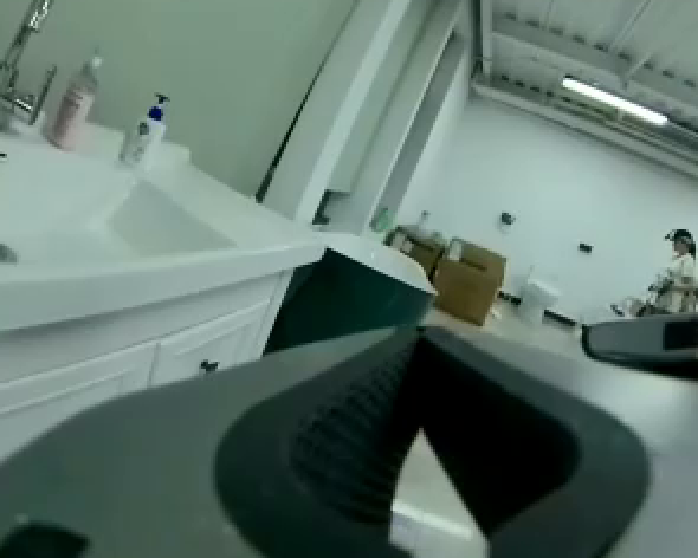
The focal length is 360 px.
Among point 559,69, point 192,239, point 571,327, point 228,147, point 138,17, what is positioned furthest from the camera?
point 571,327

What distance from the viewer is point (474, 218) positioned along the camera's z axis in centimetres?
408.1

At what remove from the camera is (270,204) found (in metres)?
1.758

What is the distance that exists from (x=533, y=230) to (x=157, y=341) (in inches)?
166.86

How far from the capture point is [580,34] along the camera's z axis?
2.194 meters

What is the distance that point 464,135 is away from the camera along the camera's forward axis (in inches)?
152.89

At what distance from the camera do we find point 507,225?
3.987 m

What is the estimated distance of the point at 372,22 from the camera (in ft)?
4.708

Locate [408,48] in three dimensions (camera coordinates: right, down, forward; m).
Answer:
(0.385, -1.652, 2.184)

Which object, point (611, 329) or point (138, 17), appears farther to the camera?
point (138, 17)

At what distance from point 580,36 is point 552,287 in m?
2.836

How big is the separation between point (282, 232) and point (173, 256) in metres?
0.329

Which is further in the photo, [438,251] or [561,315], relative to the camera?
[561,315]

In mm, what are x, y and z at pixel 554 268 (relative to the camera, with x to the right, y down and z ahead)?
(2449, -8, 3937)

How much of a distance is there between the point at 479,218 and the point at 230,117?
3454mm

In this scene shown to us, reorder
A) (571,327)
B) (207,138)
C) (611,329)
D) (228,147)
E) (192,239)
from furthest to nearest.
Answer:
(571,327), (228,147), (207,138), (192,239), (611,329)

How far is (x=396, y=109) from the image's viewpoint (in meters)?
2.400

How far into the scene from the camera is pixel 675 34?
1.534 metres

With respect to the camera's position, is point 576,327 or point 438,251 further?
point 576,327

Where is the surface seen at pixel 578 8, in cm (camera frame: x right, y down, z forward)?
(180.7, -206.8, 187.5)

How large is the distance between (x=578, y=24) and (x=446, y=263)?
8.135 feet

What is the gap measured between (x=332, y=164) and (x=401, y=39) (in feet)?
3.682

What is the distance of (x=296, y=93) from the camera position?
152.1 cm
